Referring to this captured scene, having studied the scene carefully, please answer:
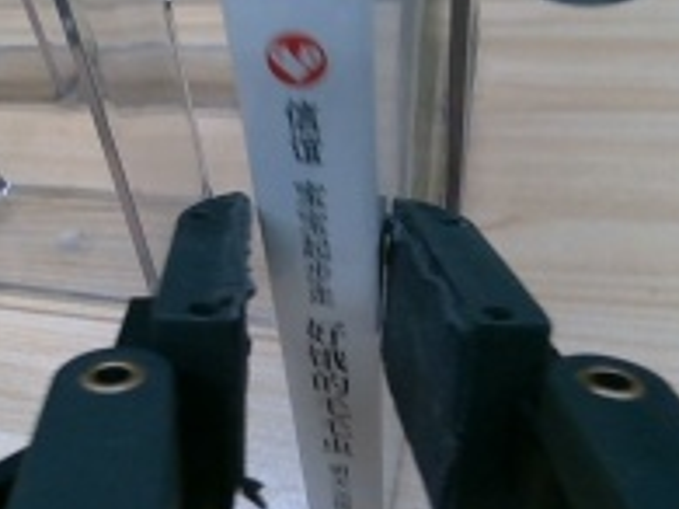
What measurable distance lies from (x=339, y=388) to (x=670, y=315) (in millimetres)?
122

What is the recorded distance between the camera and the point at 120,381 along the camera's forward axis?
2.80 inches

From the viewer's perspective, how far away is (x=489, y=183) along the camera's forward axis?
0.246 m

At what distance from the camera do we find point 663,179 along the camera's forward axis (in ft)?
0.790

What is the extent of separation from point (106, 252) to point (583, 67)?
183 mm

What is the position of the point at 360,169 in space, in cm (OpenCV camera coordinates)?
(0.2, -1.0, 8.9)

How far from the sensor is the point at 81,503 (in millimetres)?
55

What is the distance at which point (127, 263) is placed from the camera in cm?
23.2

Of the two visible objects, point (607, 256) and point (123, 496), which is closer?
point (123, 496)

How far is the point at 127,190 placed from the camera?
7.17 inches

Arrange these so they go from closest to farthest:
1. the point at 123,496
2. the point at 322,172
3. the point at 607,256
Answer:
the point at 123,496 → the point at 322,172 → the point at 607,256

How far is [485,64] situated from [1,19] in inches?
9.38

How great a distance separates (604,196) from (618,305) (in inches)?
1.68

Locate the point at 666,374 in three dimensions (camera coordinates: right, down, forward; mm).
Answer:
(78, 29, 192)

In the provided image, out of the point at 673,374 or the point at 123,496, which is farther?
the point at 673,374

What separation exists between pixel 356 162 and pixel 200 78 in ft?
0.742

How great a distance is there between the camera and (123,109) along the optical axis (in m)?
0.176

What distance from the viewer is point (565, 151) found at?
0.833 feet

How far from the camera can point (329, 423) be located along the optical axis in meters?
0.124

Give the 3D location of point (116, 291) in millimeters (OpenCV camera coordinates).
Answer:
(-68, 11, 224)

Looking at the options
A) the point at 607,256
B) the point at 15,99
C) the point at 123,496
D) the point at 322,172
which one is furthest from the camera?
the point at 15,99

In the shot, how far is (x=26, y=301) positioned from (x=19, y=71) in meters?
0.138

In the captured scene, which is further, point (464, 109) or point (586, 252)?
point (586, 252)
